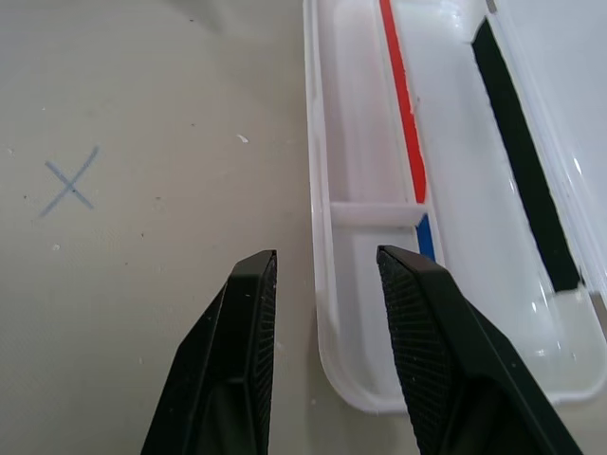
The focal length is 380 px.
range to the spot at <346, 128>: 16.2cm
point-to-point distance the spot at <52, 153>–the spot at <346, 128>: 12.3cm
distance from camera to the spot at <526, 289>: 13.7cm
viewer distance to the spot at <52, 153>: 15.1cm
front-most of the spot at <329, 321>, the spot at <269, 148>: the spot at <329, 321>
